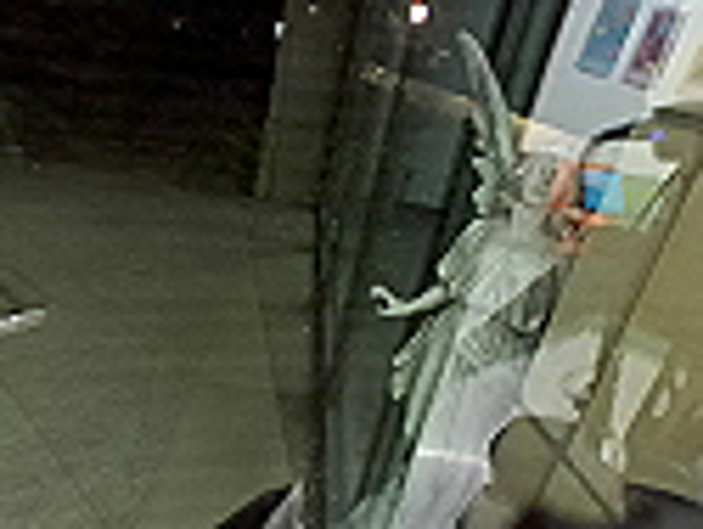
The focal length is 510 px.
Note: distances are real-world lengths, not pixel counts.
What's the length of the vector from the point at [160, 424] to the point at [149, 362]? Tell me briefly. -> Roughly 0.31 meters in a straight line.
Give an estimate of the distance between the point at [205, 430] and the point at [177, 475]. Tell me briefly. -> 0.19 meters or so.
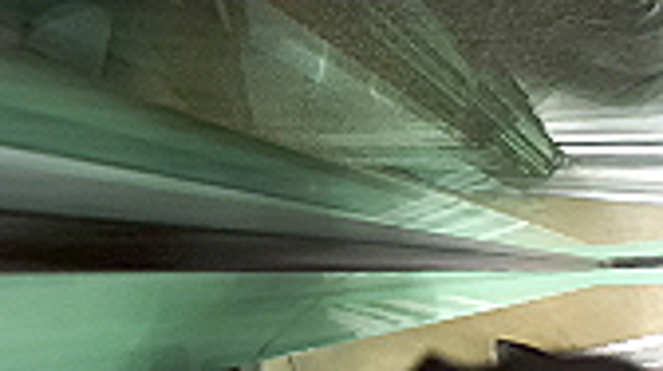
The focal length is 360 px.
What's the length of the vector from the point at [25, 215] to the dark strip at [246, 246]? Tell me briefly. -> Roughly 0.07 meters in a straight line.
Give an estimate of the distance between the point at [215, 349] and the point at [278, 353]. Tell me briefly. -> 0.03 meters or so.
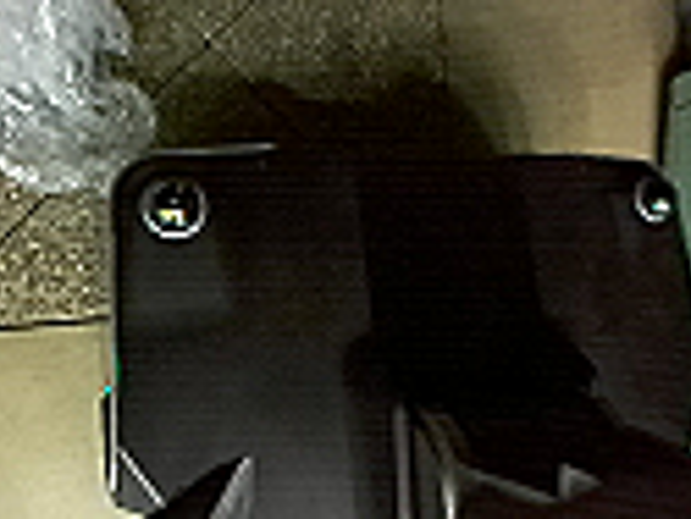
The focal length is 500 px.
What's the length of the vector from the point at [500, 57] to the point at [212, 168]? Tell me briefly. -> Roughly 0.63 meters in a straight line.
Give an estimate of the distance between the trash bag at [52, 91] and the point at [605, 416]. Tell me briefly. -> 0.63 meters or so.
